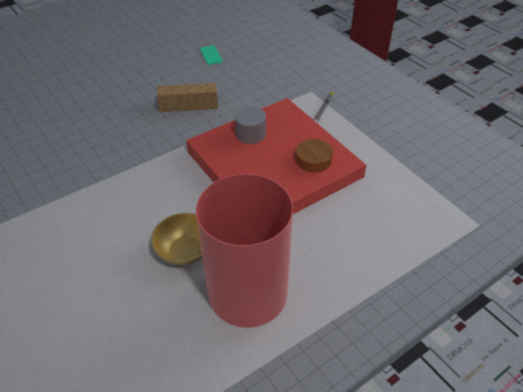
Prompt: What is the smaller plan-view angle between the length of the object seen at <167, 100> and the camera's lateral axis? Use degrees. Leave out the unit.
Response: 5

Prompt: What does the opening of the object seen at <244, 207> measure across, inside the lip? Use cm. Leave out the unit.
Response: 9.9

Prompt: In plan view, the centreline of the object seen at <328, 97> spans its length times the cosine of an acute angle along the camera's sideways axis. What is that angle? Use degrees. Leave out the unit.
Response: 66

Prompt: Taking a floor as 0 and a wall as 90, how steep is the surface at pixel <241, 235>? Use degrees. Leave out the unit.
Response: 89

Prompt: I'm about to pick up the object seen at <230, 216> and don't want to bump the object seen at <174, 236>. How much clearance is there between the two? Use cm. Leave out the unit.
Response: 1.8

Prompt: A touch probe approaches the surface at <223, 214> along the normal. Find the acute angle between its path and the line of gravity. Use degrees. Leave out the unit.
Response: 90

